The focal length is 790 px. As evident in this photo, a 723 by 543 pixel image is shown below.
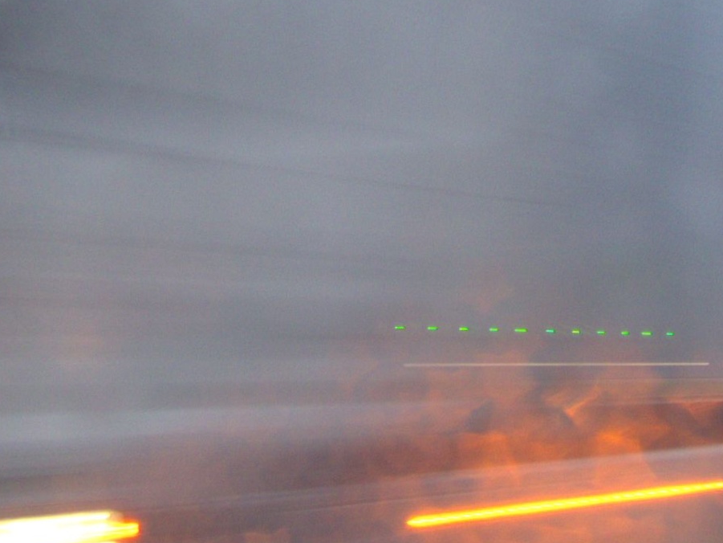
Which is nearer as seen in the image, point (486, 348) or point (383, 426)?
point (383, 426)

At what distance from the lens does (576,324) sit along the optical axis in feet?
10.9

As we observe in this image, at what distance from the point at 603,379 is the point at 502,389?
51cm

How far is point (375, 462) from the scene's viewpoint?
2861mm

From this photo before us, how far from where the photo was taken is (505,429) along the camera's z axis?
3.09 meters

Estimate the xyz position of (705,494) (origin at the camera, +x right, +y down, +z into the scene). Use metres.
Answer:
(1.63, 1.01, 3.62)

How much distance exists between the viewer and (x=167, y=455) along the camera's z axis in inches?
102

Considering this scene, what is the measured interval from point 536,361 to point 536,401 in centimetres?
17

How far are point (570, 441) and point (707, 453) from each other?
93 cm

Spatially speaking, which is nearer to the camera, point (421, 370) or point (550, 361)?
point (421, 370)

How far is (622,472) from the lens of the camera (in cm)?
338

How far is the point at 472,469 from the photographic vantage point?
296cm

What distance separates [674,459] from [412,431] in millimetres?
1572

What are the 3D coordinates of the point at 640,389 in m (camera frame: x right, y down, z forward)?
(1.25, 0.51, 3.48)

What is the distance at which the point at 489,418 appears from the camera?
3.03m

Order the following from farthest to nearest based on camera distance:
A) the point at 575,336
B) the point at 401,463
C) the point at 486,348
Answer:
1. the point at 575,336
2. the point at 486,348
3. the point at 401,463

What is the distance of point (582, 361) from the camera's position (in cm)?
332

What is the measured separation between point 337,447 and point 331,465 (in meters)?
0.06

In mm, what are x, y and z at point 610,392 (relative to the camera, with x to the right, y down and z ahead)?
(1088, 508, 3394)

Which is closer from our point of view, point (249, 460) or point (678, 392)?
point (249, 460)

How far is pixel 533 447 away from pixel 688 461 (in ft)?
3.51

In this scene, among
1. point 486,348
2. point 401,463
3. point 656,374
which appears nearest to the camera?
point 401,463

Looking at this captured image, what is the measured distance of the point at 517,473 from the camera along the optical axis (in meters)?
3.10
